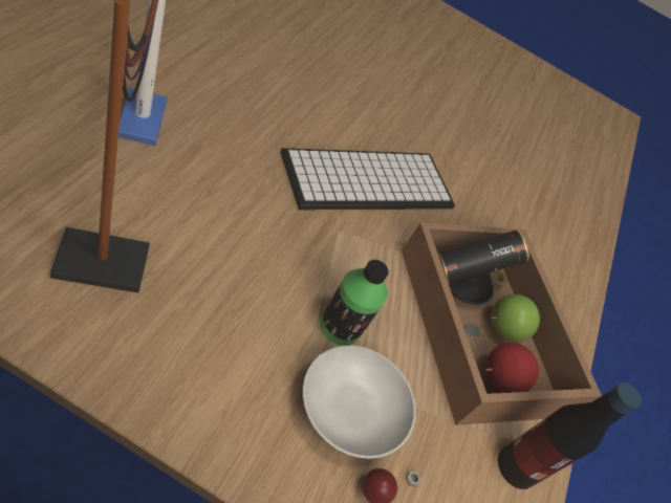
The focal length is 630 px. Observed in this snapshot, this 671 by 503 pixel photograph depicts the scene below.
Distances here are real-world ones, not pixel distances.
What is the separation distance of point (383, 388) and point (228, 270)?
0.274m

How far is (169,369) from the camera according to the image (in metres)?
0.781

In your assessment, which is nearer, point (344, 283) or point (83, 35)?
point (344, 283)

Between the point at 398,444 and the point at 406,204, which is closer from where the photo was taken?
the point at 398,444

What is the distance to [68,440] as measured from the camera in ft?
4.890

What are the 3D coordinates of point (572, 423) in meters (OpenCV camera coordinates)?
(0.277, 0.202, 0.734)

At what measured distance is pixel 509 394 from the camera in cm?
83.3

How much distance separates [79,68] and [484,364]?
815 mm

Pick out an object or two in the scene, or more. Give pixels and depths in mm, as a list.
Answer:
- bowl [359,401]: 835 mm
- keyboard [364,180]: 1086 mm
- bottle [355,303]: 810 mm

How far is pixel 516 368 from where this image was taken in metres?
0.871

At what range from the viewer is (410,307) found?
0.969 meters

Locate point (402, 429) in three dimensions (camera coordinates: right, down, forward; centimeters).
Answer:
(8.6, 22.9, 80.9)

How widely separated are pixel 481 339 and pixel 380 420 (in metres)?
0.239

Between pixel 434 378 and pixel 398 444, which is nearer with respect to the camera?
pixel 398 444

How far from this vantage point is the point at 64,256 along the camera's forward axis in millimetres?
812

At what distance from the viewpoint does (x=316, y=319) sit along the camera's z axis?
89.9 cm

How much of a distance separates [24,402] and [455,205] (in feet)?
3.689

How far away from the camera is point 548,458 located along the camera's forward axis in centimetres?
77.0
